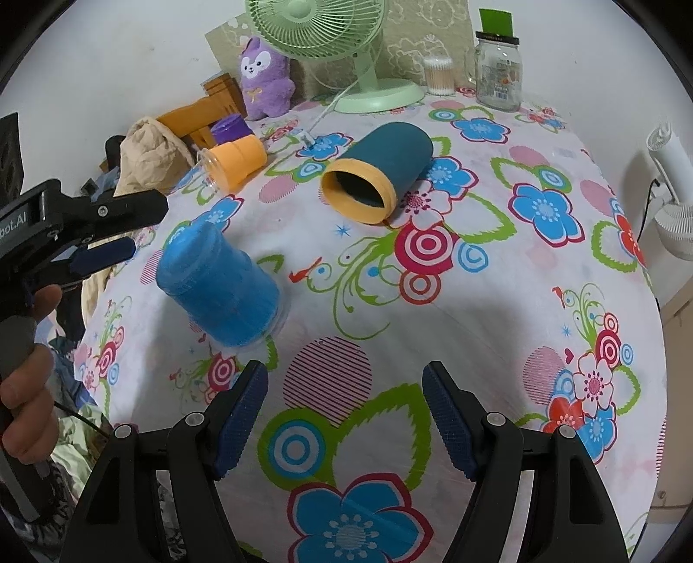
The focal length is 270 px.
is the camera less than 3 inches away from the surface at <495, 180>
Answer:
no
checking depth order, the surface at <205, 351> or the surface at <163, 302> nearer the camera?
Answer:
the surface at <205, 351>
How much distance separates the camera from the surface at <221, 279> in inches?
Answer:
about 5.7 inches
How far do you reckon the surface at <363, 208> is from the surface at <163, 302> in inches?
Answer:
about 9.3 inches
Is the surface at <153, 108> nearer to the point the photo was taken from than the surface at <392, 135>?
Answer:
no
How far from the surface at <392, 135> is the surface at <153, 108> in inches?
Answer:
about 35.7 inches
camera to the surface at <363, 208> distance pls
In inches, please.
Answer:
about 9.2 inches
